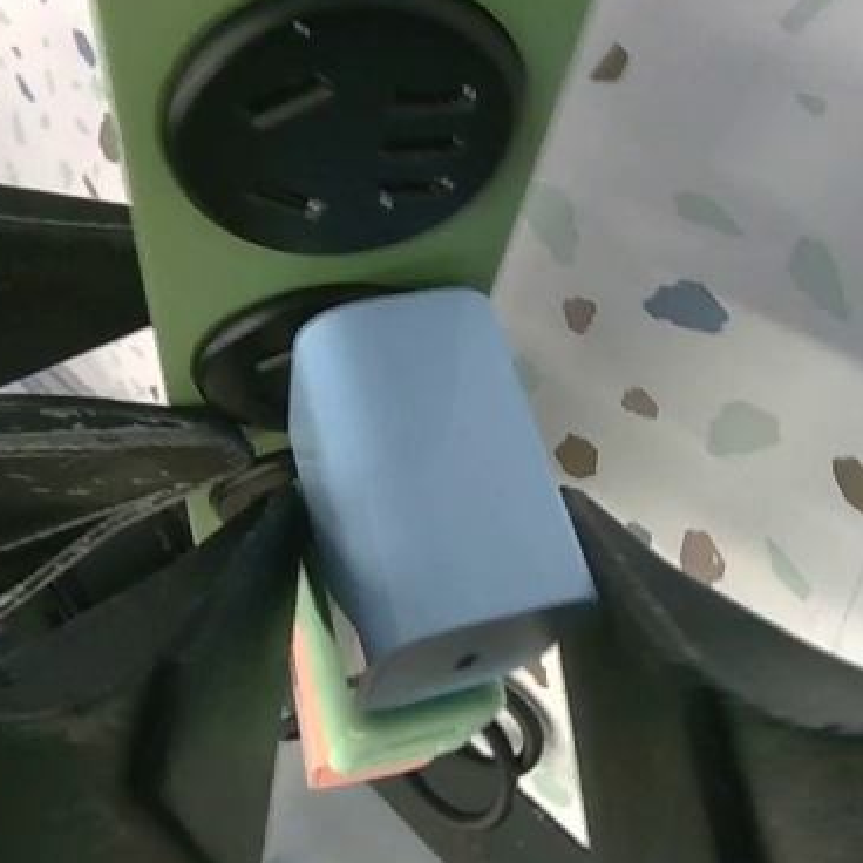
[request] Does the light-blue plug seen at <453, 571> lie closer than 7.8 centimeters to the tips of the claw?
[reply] yes
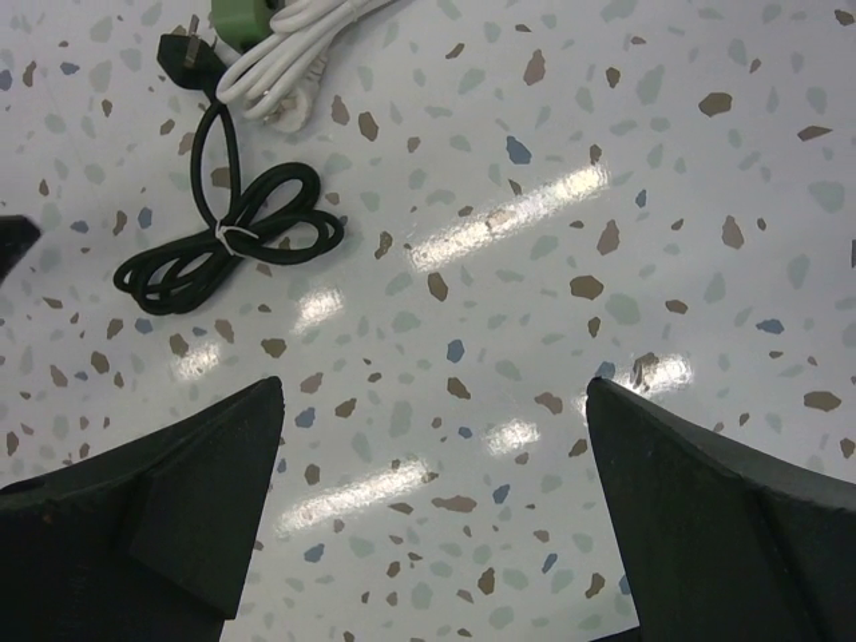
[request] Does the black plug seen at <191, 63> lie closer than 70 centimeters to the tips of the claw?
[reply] yes
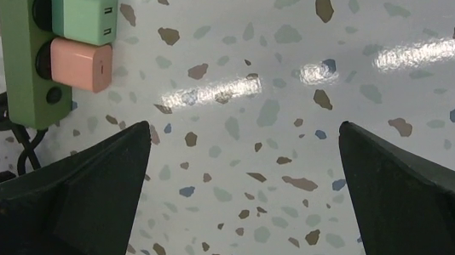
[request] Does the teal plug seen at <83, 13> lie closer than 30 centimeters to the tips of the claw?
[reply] yes
